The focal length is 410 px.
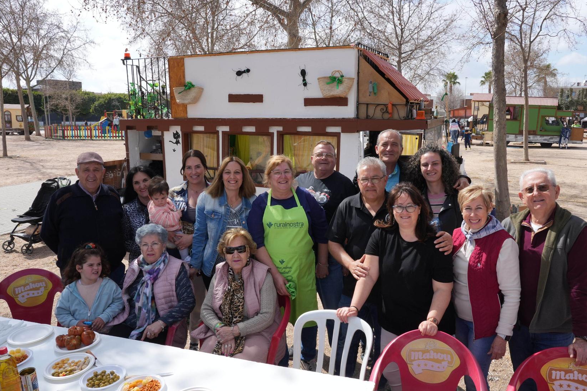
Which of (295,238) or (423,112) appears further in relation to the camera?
(423,112)

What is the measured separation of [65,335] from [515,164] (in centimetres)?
1906

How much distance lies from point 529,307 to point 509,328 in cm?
19

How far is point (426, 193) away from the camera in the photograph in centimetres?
354

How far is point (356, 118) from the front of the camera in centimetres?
694

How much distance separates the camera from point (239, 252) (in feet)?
10.4

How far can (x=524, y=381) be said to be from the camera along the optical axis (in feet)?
8.83

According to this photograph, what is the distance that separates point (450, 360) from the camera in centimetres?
262

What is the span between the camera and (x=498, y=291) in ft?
8.85

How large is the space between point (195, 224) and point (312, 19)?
42.6 feet

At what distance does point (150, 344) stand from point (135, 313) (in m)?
0.72

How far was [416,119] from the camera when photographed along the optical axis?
270 inches

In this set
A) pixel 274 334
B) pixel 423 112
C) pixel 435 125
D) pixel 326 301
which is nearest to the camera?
pixel 274 334

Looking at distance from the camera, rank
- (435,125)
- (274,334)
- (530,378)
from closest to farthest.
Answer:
1. (530,378)
2. (274,334)
3. (435,125)

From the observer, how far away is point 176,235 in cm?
401

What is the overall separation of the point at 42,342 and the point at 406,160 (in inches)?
135

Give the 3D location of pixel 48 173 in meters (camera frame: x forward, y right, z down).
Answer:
(16.07, -9.47, -0.86)

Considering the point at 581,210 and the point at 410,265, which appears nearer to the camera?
the point at 410,265

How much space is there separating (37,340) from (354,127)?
5338 mm

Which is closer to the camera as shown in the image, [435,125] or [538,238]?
[538,238]

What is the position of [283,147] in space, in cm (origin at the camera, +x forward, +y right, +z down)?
(767, -19, -90)

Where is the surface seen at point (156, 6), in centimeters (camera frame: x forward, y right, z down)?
(1196, -396, -545)

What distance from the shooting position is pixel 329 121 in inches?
277
